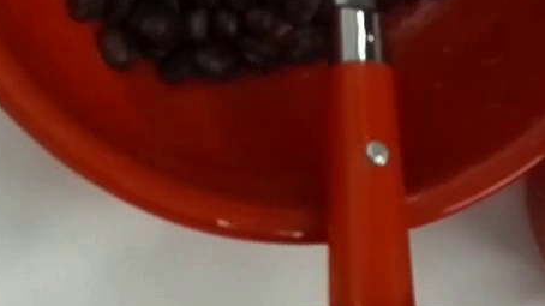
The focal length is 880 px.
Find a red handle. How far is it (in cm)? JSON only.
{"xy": [370, 280], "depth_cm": 16.5}
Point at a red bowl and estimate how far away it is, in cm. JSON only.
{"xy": [514, 52], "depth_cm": 20.3}
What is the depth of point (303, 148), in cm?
21.7
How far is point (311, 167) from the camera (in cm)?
21.2
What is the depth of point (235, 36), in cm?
21.3
